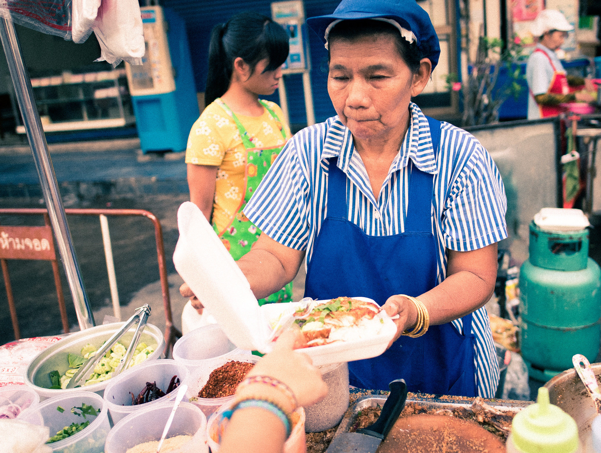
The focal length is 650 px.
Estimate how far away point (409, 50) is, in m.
0.959
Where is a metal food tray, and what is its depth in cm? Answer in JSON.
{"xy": [423, 402], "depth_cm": 92.9}
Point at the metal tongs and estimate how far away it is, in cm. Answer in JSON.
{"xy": [111, 342], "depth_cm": 100.4}
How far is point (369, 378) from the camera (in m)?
1.079
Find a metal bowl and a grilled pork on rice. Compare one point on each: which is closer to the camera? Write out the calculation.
Metal bowl: pixel (75, 347), depth: about 104.4 cm
Grilled pork on rice: pixel (337, 321), depth: about 87.3 cm
Comparison: 87.3 < 104.4
Answer: grilled pork on rice
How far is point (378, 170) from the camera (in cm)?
107.0
